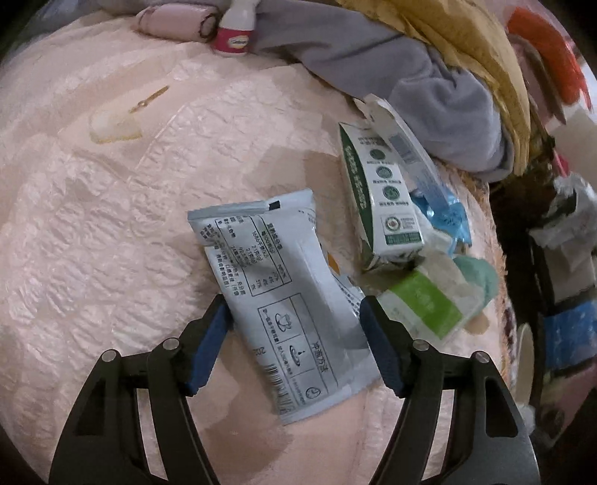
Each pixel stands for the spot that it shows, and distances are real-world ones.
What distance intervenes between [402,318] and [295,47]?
1.074ft

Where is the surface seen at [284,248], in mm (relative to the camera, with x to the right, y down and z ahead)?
(-5, 2, 105)

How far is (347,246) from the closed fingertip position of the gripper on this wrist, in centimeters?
6.4

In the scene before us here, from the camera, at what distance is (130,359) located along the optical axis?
2.52 inches

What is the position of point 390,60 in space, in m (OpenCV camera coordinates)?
(0.114, -0.219, 0.193)

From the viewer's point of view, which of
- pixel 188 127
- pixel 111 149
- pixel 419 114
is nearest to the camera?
pixel 111 149

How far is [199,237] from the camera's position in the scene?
108 millimetres

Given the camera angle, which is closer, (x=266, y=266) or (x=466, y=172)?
(x=266, y=266)

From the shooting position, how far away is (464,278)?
12.8 centimetres

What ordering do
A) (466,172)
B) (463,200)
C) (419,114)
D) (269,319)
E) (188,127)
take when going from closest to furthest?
(269,319) < (188,127) < (419,114) < (463,200) < (466,172)

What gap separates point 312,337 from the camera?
101 mm

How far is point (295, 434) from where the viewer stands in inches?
3.67

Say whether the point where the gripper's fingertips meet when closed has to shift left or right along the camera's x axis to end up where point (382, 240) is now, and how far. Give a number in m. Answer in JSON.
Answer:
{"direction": "right", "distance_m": 0.051}

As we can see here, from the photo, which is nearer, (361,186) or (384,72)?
(361,186)

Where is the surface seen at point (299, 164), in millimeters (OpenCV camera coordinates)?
(3, -66, 186)

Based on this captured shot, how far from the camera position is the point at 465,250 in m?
0.223

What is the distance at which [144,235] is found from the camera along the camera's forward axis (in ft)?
0.371

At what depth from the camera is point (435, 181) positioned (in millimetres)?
163

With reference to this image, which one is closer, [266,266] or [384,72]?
[266,266]

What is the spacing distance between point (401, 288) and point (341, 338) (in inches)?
2.42

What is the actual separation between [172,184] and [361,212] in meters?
0.126

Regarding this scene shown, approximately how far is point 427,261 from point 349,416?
0.368ft

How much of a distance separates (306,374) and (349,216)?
12.6 cm

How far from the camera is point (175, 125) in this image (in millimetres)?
154

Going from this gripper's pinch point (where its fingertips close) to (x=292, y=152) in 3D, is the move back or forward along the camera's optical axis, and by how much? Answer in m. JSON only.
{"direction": "forward", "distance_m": 0.057}

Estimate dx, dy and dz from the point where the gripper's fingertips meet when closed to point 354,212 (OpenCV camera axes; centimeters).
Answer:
(4.3, -5.8, 3.2)
